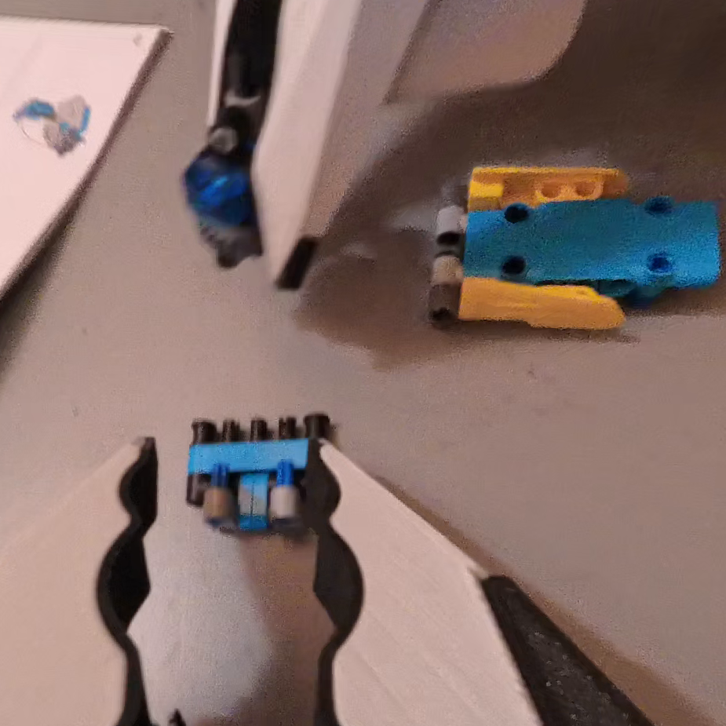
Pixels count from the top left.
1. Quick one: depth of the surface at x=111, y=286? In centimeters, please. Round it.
21cm
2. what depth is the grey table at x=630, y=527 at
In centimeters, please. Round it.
16cm
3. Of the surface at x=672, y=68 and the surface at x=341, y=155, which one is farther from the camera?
the surface at x=672, y=68
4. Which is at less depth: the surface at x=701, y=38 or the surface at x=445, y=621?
the surface at x=445, y=621
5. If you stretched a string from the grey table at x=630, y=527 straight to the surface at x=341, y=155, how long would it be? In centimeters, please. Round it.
11cm
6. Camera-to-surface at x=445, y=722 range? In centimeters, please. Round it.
7cm
